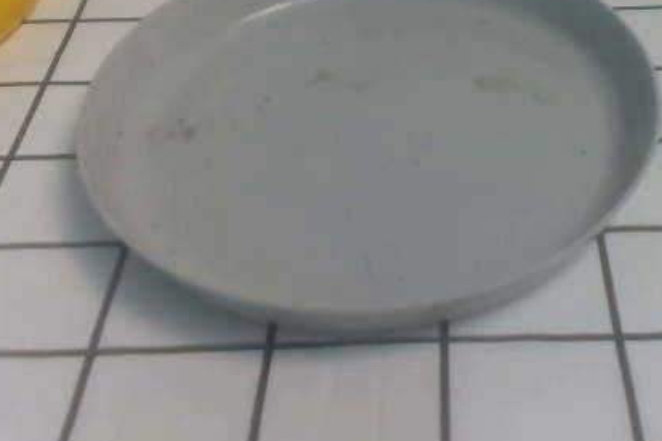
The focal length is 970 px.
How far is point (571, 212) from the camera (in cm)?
30.8
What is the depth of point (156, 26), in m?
0.36
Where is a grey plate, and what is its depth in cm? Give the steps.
Pixel: (377, 133)
Edges: (77, 135), (656, 135)
Size in the image = 656 - 77 = 579 px
Actual size ≈ 18.7 cm
Depth = focal length · actual size / size in the image = 970 · 18.7 / 579 = 31.3 cm
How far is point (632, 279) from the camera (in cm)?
29.3
